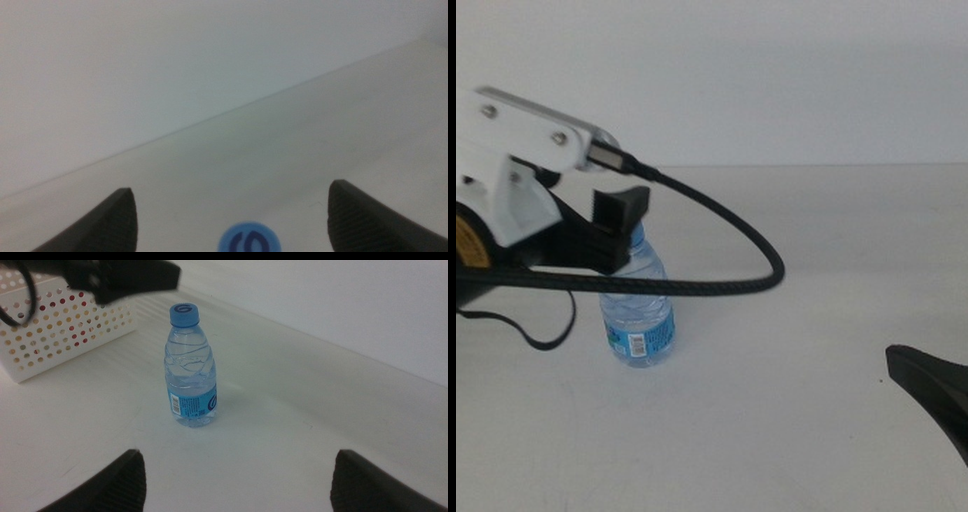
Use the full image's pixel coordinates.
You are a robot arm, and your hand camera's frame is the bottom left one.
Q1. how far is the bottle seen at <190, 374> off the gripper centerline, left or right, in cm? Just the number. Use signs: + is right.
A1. -4.7

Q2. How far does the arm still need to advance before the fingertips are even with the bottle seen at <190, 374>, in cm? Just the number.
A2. 25.8

